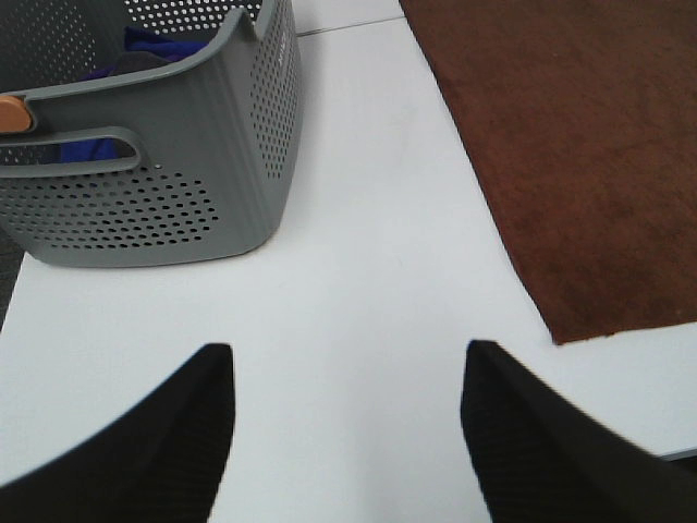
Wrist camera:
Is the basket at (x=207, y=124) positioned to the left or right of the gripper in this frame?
Left
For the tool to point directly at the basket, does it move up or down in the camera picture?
Up
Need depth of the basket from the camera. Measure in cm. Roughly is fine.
36 centimeters
